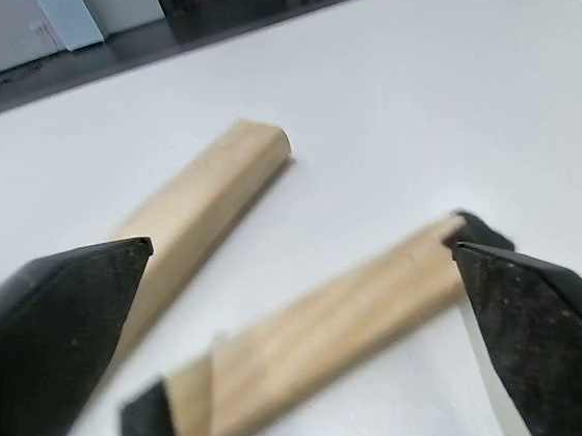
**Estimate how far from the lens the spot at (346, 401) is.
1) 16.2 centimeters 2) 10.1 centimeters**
2

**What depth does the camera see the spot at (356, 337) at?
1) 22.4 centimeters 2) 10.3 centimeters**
2

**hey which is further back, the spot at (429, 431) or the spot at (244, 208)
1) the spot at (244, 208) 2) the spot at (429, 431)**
1

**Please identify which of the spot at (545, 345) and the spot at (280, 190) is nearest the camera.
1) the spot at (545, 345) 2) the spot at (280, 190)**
1

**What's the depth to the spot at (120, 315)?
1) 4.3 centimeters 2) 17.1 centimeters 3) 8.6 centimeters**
3

